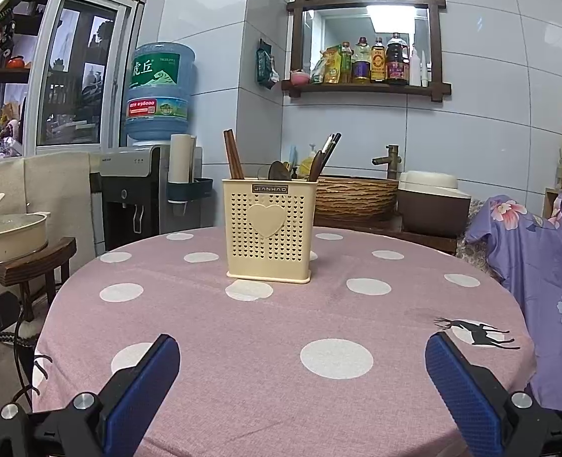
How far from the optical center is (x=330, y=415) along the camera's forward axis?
0.197 meters

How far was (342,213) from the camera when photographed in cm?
98.9

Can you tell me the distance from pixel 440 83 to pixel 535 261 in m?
0.831

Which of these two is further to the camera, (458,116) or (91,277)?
(458,116)

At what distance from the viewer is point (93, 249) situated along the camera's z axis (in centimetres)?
109.2

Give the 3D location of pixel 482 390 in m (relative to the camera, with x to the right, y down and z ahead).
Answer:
(0.055, 0.044, 0.063)

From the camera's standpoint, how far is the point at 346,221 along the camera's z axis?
39.05 inches

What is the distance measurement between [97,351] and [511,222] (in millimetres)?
968

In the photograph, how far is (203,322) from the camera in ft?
1.109

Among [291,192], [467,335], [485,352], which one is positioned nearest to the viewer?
[485,352]

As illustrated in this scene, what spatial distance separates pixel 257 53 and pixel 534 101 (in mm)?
1236

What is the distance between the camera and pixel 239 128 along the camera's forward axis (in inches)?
44.42

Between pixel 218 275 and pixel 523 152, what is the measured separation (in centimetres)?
132.7

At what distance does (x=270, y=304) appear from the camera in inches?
15.37

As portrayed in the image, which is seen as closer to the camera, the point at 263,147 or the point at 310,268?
the point at 310,268

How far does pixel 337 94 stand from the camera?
4.322 feet

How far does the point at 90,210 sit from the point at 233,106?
696 millimetres

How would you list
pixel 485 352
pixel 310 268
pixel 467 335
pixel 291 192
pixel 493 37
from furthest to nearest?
pixel 493 37
pixel 310 268
pixel 291 192
pixel 467 335
pixel 485 352

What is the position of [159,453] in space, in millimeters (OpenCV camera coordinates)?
(-87, 150, 156)

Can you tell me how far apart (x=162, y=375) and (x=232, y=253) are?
1.269 feet

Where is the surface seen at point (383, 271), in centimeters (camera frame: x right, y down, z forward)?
(18.3, 7.6, 52.9)

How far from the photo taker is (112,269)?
19.53 inches

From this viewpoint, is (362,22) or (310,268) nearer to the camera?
(310,268)
